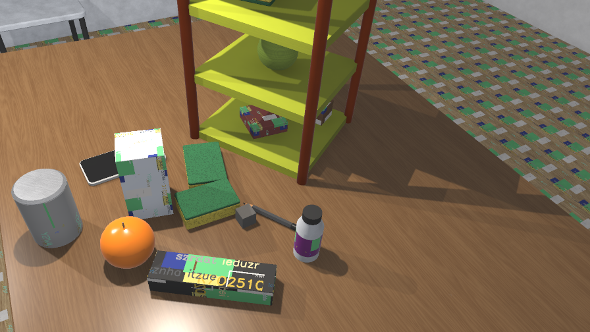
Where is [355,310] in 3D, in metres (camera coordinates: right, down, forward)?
(0.091, 0.217, 0.682)

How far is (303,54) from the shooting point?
36.48 inches

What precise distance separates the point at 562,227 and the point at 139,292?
751 millimetres

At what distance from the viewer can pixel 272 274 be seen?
2.215ft

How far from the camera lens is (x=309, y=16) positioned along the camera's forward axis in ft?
2.465

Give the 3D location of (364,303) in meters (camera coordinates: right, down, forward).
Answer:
(0.106, 0.210, 0.692)

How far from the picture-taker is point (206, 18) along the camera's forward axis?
746 mm

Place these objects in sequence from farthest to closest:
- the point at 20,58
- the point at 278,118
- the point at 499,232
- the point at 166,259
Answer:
1. the point at 20,58
2. the point at 278,118
3. the point at 499,232
4. the point at 166,259

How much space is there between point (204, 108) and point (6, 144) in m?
0.393

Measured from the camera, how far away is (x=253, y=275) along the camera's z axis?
67.2 cm

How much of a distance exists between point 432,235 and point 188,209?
1.397ft

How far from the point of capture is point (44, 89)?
40.08 inches

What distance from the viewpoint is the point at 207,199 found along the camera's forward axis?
0.778 m

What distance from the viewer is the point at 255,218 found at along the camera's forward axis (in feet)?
2.554

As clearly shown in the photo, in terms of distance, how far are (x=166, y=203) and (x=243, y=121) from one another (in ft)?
0.886

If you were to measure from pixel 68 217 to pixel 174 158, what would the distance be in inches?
9.50

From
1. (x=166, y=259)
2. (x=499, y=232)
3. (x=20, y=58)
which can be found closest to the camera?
(x=166, y=259)

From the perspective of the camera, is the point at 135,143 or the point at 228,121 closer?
the point at 135,143

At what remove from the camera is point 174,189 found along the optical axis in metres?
0.831

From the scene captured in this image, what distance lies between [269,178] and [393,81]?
486 millimetres

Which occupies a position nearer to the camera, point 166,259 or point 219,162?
point 166,259

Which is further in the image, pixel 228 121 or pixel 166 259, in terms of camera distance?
pixel 228 121

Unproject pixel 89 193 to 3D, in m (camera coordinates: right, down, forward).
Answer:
(-0.365, 0.050, 0.806)
